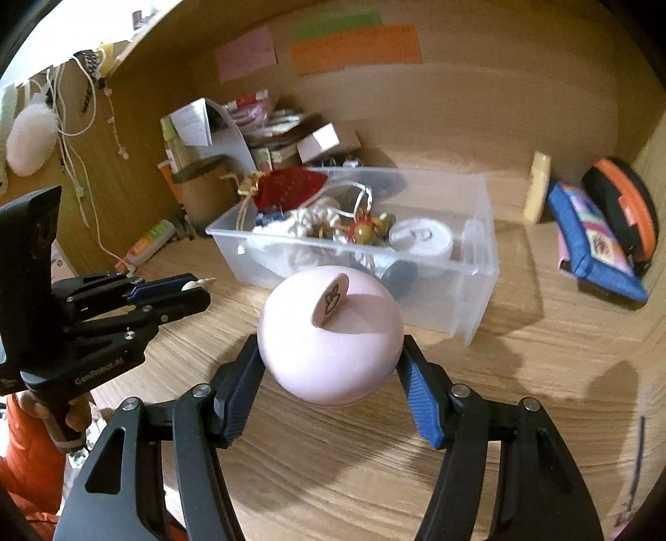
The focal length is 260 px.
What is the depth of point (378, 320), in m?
0.093
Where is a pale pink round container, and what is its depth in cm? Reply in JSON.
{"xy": [331, 346], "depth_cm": 8.4}
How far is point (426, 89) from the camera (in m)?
0.272
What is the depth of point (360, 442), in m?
0.140
